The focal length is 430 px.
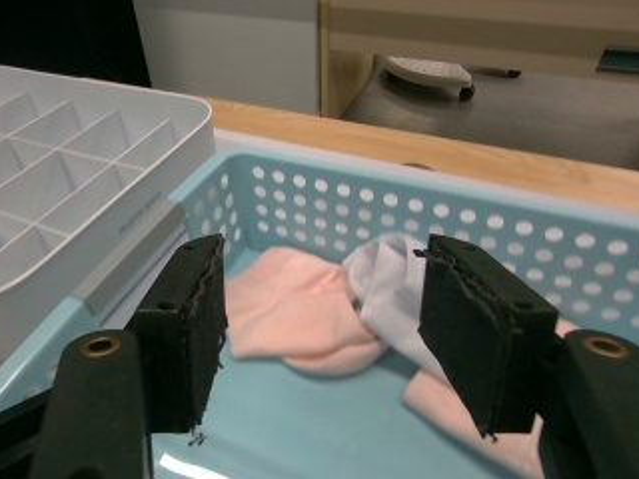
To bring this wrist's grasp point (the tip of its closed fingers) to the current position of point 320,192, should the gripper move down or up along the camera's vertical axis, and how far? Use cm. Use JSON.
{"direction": "up", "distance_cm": 3.9}

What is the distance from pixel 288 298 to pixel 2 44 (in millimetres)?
1262

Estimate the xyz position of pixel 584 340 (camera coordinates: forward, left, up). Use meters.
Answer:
(0.070, -0.041, -0.016)

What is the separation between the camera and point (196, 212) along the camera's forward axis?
262 mm

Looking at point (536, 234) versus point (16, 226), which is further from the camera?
point (16, 226)

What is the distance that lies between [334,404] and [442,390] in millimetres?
59

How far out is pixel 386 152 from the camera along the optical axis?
1.541 feet

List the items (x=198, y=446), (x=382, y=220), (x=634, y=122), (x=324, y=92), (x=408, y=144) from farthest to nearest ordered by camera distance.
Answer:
(x=634, y=122) > (x=324, y=92) > (x=408, y=144) > (x=382, y=220) > (x=198, y=446)

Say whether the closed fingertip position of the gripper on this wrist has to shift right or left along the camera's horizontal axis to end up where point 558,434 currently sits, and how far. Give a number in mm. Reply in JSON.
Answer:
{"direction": "right", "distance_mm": 37}

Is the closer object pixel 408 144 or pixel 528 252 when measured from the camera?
pixel 528 252

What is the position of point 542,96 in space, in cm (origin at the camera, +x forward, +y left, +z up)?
(183.1, -90.4, 58.3)

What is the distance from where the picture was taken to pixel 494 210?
0.25 meters

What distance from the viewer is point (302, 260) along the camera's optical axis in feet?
1.01

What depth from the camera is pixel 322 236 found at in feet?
1.00

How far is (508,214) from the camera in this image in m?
0.25

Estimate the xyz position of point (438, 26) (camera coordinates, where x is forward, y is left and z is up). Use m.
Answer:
(1.307, -0.349, 0.629)

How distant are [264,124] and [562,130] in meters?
1.48

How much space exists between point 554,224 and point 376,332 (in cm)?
11.1

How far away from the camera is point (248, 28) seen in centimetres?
145.6

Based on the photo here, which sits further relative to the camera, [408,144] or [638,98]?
[638,98]

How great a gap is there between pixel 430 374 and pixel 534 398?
6.89 inches

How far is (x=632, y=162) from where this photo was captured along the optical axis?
1476 mm

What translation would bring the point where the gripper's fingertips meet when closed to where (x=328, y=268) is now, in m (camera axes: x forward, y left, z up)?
(0.190, -0.005, -0.012)

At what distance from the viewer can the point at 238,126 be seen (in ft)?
1.69

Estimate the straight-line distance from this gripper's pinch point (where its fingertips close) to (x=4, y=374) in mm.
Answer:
146

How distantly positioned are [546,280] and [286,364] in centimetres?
16.0

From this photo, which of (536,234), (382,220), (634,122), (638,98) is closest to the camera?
(536,234)
